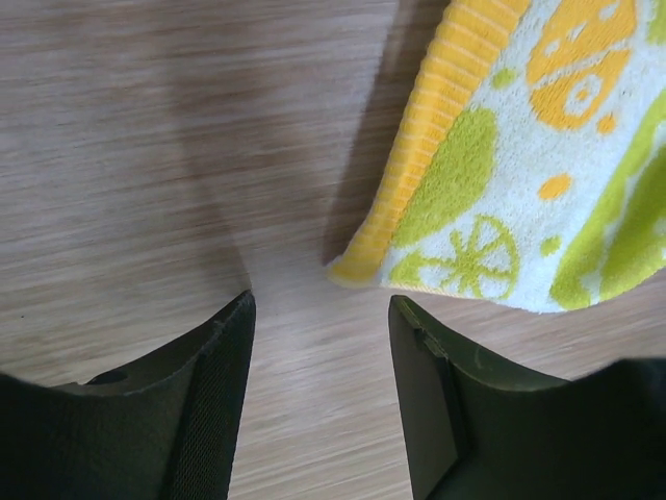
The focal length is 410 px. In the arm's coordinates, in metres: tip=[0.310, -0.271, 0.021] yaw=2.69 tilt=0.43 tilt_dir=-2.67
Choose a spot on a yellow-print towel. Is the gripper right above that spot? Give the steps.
Yellow-print towel: pixel (521, 198)
Going straight down, the gripper lands at: (318, 288)
Offset right in the image ~ 0.069 m
Offset up in the image ~ 0.037 m
Image right, in the arm's axes = (cos(yaw), sin(yaw)) = (cos(2.69), sin(2.69)) = (-0.900, 0.436)
Image up, in the arm's axes = (-sin(yaw), cos(yaw)) = (-0.436, -0.900)
Move = offset right * image right + offset up * image up = 0.069 * (-0.900, 0.436) + 0.037 * (-0.436, -0.900) = (-0.078, -0.003) m
New position = tip + move = (0.310, -0.271) + (-0.078, -0.003) = (0.232, -0.274) m
Length of the move = sqrt((-0.078)**2 + (-0.003)**2) = 0.078 m
Lined up (within 0.02 m)? 0.078 >= 0.02, so no
